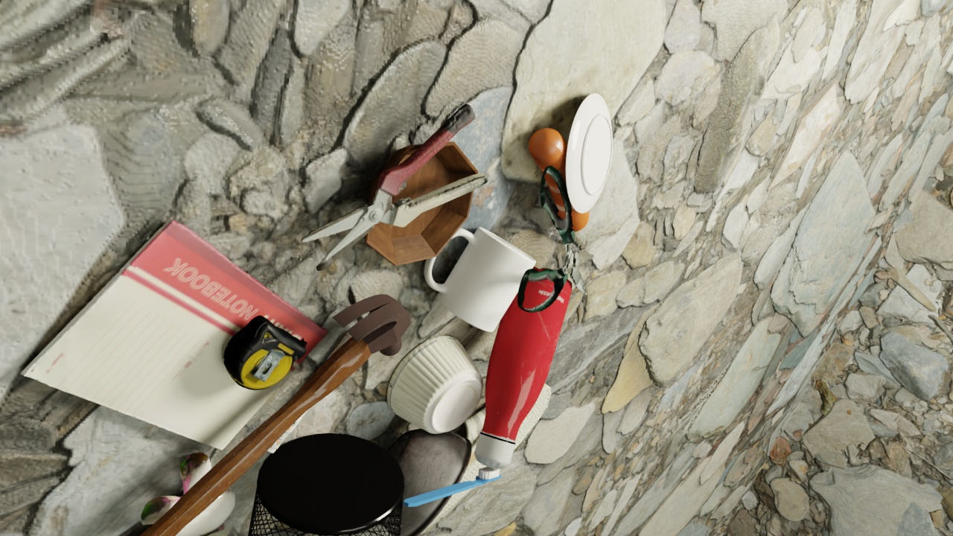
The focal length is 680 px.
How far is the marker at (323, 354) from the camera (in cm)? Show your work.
Edge pixels: (337, 327), (272, 453)
Physical span across the view ≈ 14.3 cm
Apparent span = sqrt((337 - 272)^2 + (453 - 327)^2) = 142 px
Distance from the camera = focal length * physical span / apparent span = 680 * 14.3 / 142 = 68.5 cm
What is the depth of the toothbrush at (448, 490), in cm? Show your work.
Edge pixels: (405, 507), (500, 470)
Physical span across the view ≈ 11.0 cm
Apparent span = sqrt((500 - 405)^2 + (507 - 470)^2) = 102 px
Distance from the camera = focal length * physical span / apparent span = 680 * 11.0 / 102 = 73.3 cm
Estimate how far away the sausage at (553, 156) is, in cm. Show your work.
Edge pixels: (536, 129), (583, 228)
Physical span across the view ≈ 12.5 cm
Apparent span = sqrt((583 - 536)^2 + (228 - 129)^2) = 110 px
Distance from the camera = focal length * physical span / apparent span = 680 * 12.5 / 110 = 77.3 cm
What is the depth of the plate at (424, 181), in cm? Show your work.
Edge pixels: (449, 142), (414, 263)
Physical span across the view ≈ 12.1 cm
Apparent span = sqrt((449 - 414)^2 + (263 - 142)^2) = 126 px
Distance from the camera = focal length * physical span / apparent span = 680 * 12.1 / 126 = 65.3 cm
